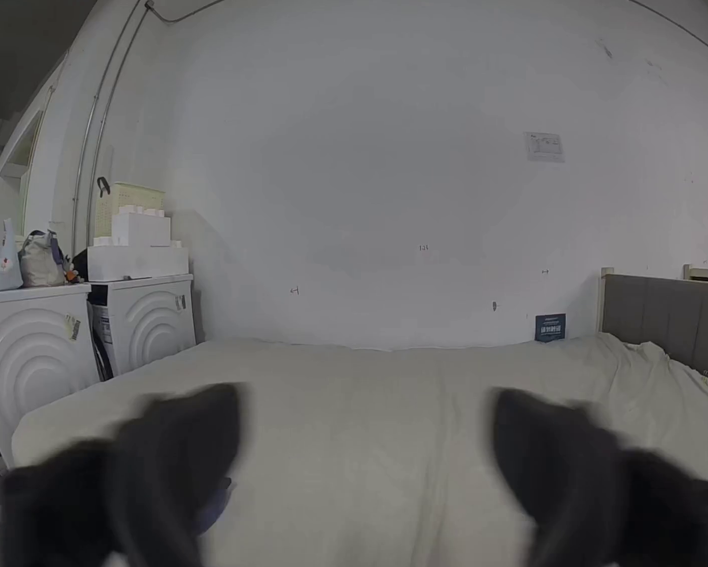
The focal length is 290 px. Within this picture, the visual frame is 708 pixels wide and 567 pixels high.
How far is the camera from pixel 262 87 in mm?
1374

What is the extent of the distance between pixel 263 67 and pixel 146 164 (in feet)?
3.48

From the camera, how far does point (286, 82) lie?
4.406ft

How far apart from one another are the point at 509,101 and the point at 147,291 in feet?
6.58

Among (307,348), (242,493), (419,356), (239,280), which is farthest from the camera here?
(239,280)

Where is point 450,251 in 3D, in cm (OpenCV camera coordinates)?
(44.5, -14.6, 125.6)

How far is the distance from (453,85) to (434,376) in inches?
54.51

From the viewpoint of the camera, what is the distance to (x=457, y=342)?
1275 millimetres

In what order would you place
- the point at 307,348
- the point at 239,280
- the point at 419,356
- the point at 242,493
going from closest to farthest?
the point at 242,493 < the point at 419,356 < the point at 307,348 < the point at 239,280

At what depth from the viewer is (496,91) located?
1.13 meters

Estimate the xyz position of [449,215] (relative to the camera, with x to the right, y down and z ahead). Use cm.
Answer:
(44.1, -31.5, 124.5)

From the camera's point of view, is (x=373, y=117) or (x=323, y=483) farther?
(x=373, y=117)

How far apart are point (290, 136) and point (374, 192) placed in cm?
56.2

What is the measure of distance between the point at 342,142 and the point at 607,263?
5.020 feet

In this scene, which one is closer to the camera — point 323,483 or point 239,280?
point 323,483

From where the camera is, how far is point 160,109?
152.6 cm

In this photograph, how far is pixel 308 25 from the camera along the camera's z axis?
1.28m

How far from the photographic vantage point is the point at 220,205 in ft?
4.83

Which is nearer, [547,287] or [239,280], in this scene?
[547,287]

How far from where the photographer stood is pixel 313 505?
38.5 cm

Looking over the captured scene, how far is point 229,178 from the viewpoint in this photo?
1451 millimetres

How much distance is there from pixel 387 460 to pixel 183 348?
1260 millimetres

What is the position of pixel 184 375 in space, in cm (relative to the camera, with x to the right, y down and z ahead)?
(-60.4, 33.3, 87.8)
